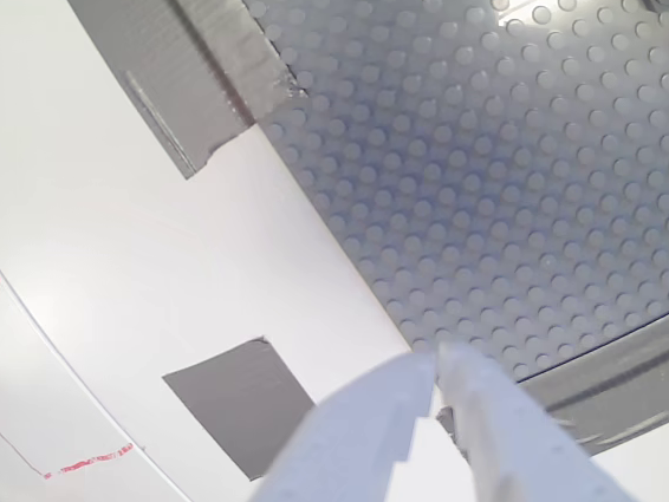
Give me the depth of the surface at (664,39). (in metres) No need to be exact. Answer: About 0.15 m
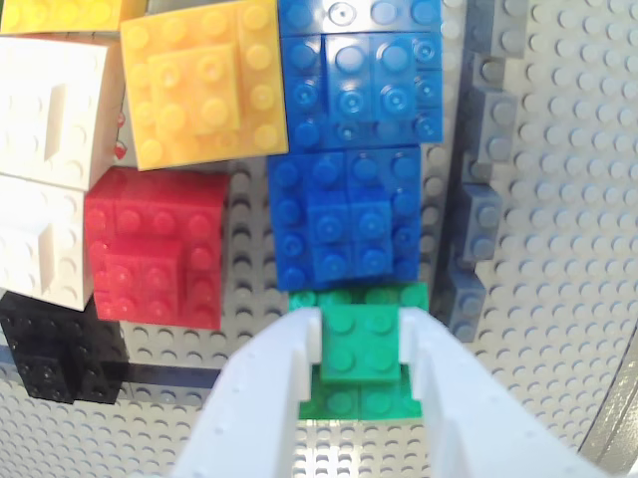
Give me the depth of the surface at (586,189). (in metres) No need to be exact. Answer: About 0.14 m
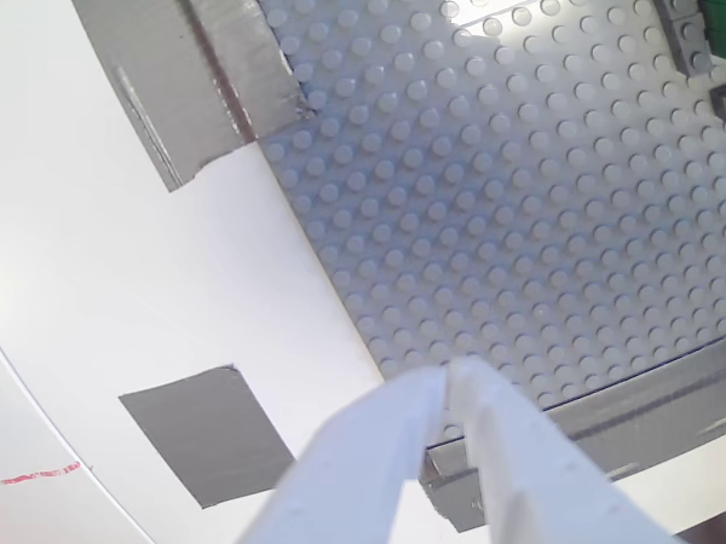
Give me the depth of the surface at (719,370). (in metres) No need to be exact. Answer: About 0.19 m
